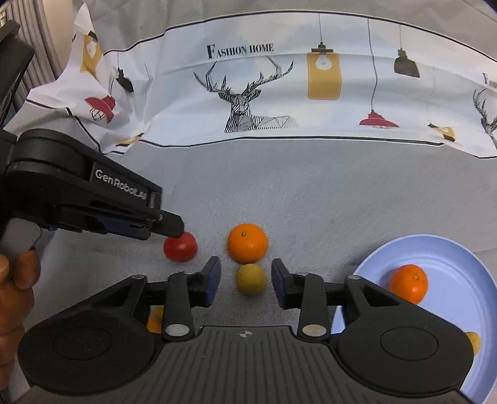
1. I need to know whether the smaller yellow fruit at (251, 277) is too wide for fingers that open to 0.07 m. Is it? Return a boolean.
False
2. As the camera sees it, how much left or right, up or down, and forward or back does the red tomato at (180, 250) need to travel to get to the smaller yellow fruit at (251, 277)? Answer in m.
Right by 0.067 m, down by 0.018 m and back by 0.023 m.
